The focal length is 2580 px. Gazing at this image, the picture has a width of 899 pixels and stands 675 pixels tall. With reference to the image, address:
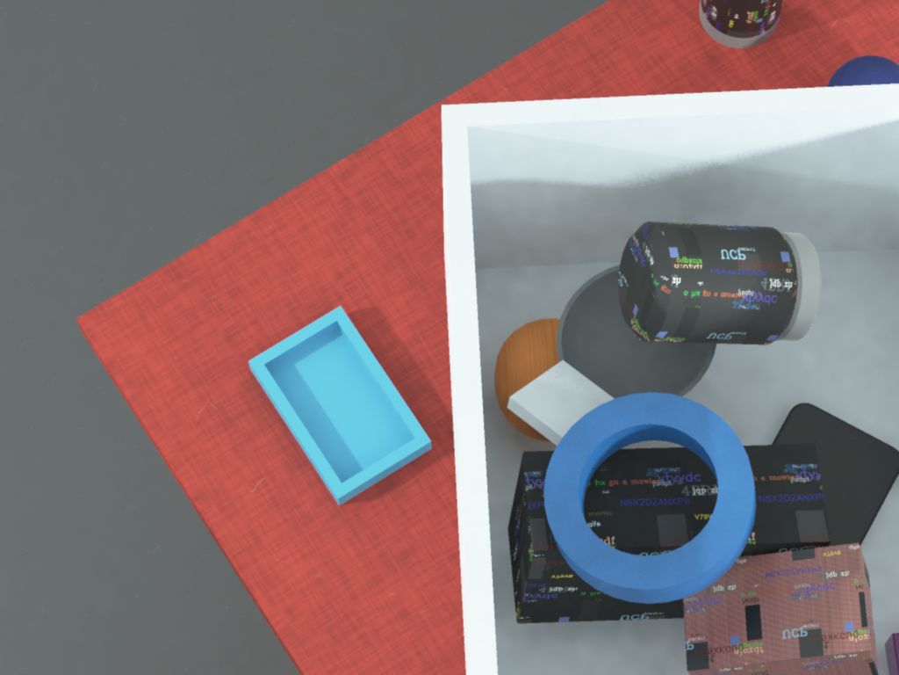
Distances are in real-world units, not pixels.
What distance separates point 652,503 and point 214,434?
29.3 centimetres

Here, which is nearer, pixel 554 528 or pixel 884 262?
pixel 554 528

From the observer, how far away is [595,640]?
152.7cm

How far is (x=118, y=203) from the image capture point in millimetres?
2341

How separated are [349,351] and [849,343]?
30.7 centimetres

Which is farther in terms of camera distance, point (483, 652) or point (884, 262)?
point (884, 262)

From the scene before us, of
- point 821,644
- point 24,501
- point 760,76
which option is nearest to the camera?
point 821,644

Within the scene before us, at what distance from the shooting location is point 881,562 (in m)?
1.542

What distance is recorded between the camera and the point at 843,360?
1584 millimetres

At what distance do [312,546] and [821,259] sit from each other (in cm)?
36.3

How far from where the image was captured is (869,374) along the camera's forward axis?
158.1 centimetres

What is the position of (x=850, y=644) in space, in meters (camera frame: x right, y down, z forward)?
(0.216, 0.166, 1.392)

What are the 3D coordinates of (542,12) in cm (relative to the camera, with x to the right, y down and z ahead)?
(8.7, -30.2, 240.3)

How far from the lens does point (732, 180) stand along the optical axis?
149.1 centimetres

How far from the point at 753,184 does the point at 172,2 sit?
103.4 centimetres

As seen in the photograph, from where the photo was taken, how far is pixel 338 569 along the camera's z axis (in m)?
1.545

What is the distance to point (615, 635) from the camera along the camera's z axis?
5.013ft

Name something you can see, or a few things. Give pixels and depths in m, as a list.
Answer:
- tray (340,405): 1.576 m
- jar (718,284): 1.421 m
